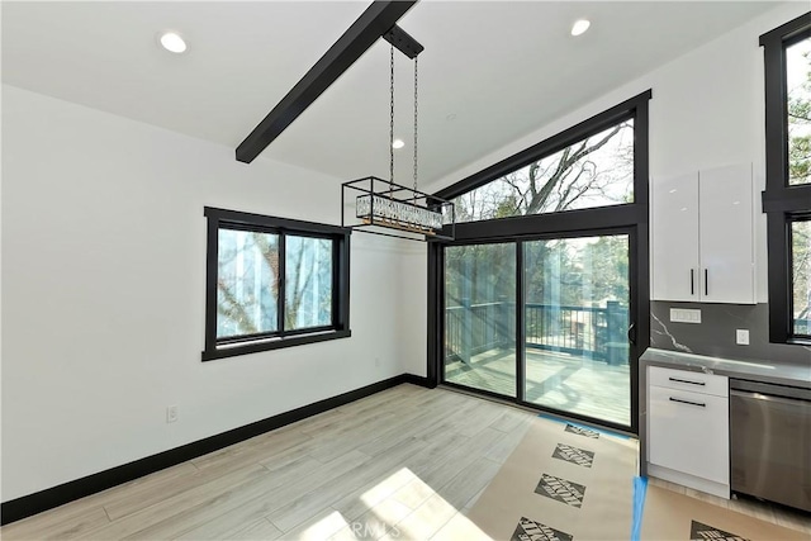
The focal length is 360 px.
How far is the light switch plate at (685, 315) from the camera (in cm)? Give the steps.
Edge pixels: (669, 314), (701, 316)
Real span: about 28.3 cm
Span in pixels = sqrt((701 - 669)^2 + (316 - 314)^2) = 32 px
Depth = focal length * real span / span in pixels = 360 * 28.3 / 32 = 318.4 cm
